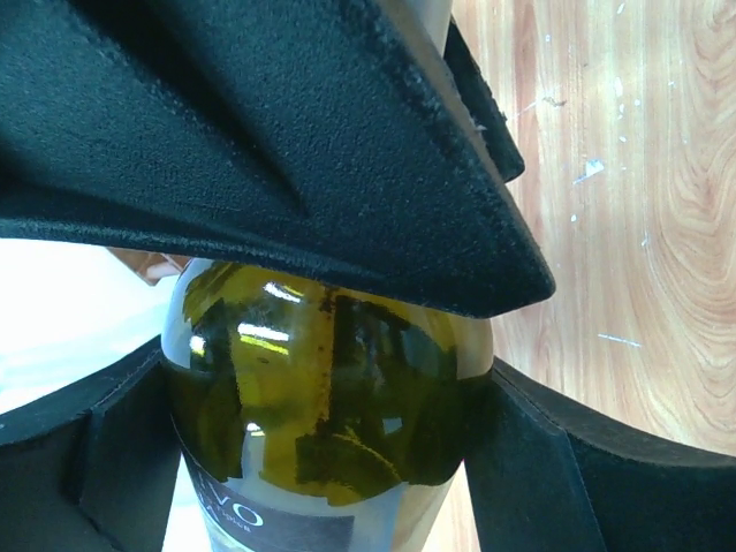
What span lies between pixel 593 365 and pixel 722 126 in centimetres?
13.5

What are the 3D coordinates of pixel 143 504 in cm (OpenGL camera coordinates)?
(-4.7, -4.8, -9.9)

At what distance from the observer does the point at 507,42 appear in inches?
12.32

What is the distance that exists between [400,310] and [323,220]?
3.5 cm

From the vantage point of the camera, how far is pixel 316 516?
0.100m

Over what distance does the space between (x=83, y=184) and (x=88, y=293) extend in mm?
470

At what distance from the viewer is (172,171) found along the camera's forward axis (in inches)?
2.33

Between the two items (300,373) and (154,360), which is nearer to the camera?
(300,373)

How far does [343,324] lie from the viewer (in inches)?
3.56

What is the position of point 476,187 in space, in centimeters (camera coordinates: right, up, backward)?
(1.2, 1.0, -5.7)

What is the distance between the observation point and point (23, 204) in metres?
0.062

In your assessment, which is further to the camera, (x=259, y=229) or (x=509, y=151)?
(x=509, y=151)

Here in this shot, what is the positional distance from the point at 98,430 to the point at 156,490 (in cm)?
3.5

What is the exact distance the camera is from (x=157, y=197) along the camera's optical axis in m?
0.063

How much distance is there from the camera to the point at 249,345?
0.092 m

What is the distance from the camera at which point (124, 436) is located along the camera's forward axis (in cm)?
9.0

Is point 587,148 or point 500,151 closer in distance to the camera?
point 500,151
